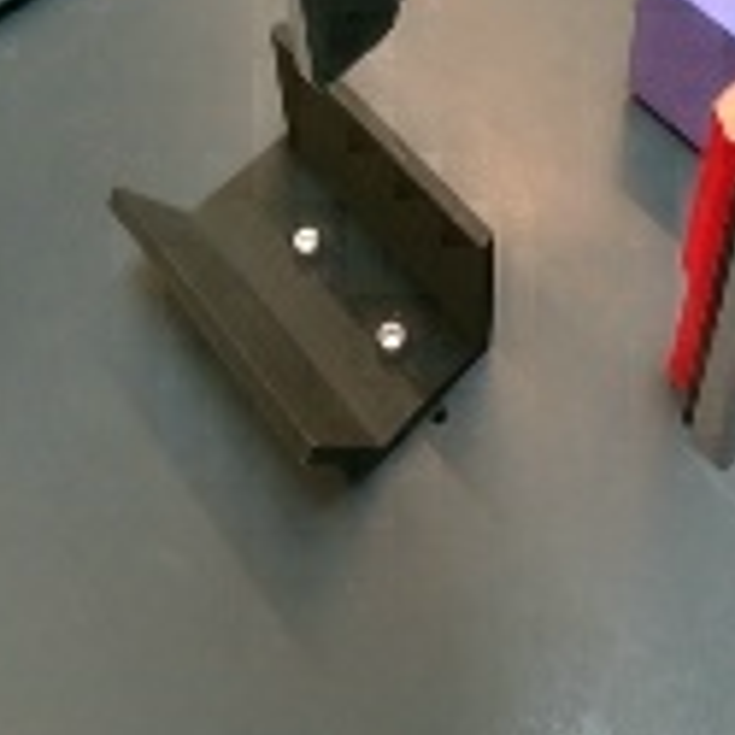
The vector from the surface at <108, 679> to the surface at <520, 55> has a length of 10.6 inches.
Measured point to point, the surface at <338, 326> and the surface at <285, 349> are 1.0 inches apart.
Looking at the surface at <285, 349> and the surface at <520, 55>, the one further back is the surface at <520, 55>.
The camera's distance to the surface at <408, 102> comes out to 16.5 inches.
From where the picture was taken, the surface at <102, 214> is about 15.9 inches away.
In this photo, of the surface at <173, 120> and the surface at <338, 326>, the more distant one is the surface at <173, 120>.
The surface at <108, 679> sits 12.3 inches from the camera.
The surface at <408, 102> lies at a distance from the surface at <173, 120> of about 4.2 inches.
